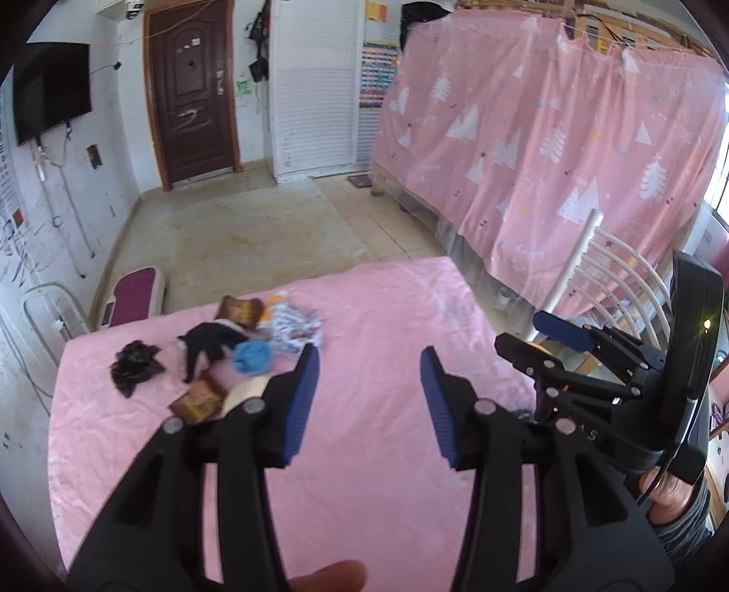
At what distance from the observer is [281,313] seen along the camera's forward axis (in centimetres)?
26.8

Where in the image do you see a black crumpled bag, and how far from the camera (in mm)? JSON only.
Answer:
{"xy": [136, 365], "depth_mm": 200}

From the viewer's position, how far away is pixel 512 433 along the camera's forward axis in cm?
6.2

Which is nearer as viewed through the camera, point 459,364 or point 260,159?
point 459,364

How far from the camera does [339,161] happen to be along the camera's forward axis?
2434 millimetres

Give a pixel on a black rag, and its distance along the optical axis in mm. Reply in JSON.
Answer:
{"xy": [211, 343], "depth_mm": 234}

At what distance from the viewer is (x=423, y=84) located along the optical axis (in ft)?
4.549

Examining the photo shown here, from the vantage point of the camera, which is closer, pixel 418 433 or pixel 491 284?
pixel 418 433

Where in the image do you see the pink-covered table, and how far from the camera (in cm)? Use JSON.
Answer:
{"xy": [365, 478], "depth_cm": 18.3}

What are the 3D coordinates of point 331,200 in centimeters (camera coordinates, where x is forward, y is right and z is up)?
(209.0, -28.5, 68.2)

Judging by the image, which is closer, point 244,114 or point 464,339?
point 464,339

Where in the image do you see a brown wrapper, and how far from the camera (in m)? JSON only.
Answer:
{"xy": [240, 311], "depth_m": 0.281}

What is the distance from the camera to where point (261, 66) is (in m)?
1.527

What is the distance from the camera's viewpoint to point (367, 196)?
7.111 ft

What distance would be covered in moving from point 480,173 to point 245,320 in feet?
4.415

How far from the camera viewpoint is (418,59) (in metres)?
1.356

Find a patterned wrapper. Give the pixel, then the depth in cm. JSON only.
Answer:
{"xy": [296, 330], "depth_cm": 26.2}

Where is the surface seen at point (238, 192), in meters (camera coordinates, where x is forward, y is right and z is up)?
(2.159, -1.125, 0.833)

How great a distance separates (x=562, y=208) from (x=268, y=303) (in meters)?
1.185

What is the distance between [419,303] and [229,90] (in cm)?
283.8

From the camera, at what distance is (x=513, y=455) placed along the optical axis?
5.4cm

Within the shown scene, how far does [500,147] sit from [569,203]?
1.439ft
